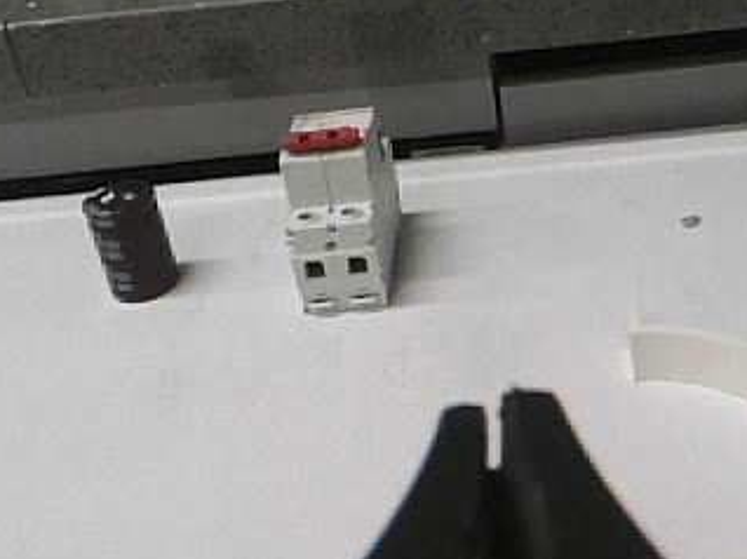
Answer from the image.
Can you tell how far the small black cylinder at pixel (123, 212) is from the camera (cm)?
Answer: 48.9 cm
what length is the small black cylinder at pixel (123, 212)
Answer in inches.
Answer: 2.1 in
